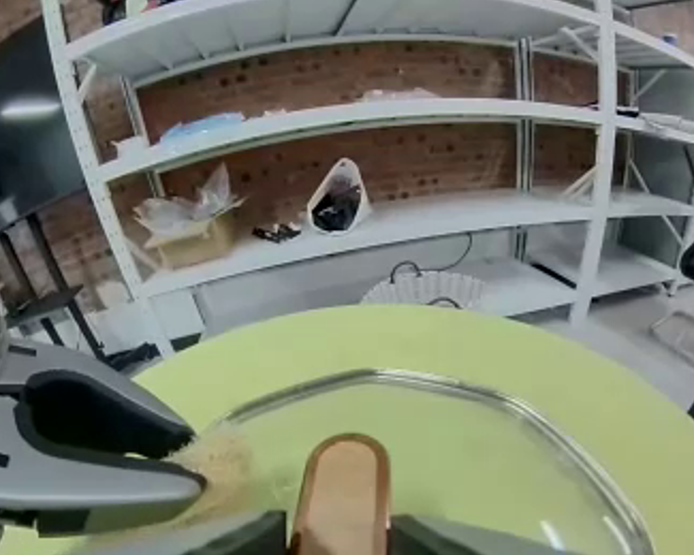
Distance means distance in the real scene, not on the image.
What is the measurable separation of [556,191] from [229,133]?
5.768ft

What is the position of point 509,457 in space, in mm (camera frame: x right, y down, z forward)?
(108, 111, 174)

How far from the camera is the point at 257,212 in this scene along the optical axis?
5.579 feet

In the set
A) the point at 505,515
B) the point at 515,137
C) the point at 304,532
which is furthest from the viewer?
the point at 515,137

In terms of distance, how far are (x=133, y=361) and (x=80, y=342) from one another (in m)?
0.37

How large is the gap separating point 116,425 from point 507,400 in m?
0.26

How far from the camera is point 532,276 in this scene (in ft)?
5.67

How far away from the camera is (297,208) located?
68.70 inches

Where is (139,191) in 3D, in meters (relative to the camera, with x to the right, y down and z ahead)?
(-1.046, -0.488, 1.522)

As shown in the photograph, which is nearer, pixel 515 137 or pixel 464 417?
pixel 464 417

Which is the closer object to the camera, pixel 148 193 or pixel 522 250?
pixel 148 193

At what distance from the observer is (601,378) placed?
0.23m

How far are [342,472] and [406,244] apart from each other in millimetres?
1833

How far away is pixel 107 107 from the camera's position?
1354mm

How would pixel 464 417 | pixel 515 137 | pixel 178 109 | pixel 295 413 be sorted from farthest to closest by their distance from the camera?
pixel 515 137
pixel 178 109
pixel 295 413
pixel 464 417

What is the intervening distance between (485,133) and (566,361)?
6.190ft

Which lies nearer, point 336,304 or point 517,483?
point 517,483

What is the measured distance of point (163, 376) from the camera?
0.32 m

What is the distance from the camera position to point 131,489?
0.10 m

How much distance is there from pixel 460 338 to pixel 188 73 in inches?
68.54

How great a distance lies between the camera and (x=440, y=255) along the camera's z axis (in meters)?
1.95

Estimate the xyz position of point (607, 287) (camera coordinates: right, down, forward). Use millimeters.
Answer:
(1445, -18, 1556)

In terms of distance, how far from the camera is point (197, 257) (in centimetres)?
115.0
